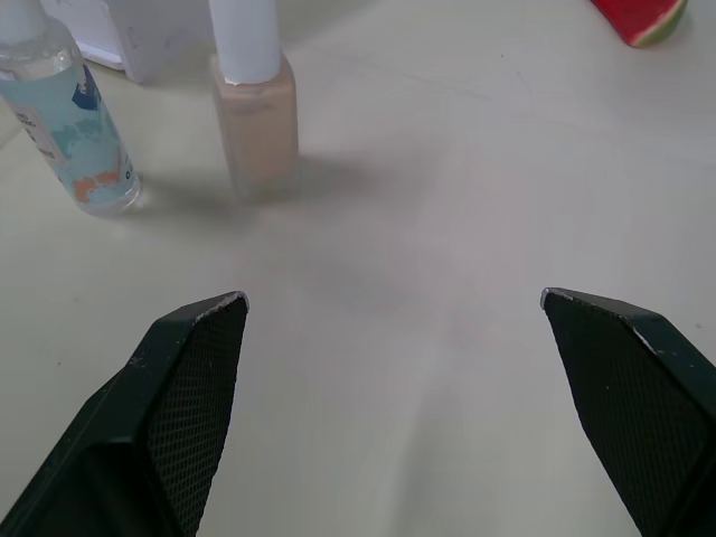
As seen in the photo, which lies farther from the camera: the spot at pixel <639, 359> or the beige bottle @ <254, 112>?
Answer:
The beige bottle @ <254, 112>
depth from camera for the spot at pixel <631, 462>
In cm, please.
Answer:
7.1 cm
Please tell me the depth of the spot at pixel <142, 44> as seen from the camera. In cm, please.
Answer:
26.5 cm
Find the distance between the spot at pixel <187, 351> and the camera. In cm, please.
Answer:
6.8 cm
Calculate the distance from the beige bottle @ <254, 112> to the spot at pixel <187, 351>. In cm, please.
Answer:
15.2 cm
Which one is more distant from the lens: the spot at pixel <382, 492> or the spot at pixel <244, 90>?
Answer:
The spot at pixel <244, 90>
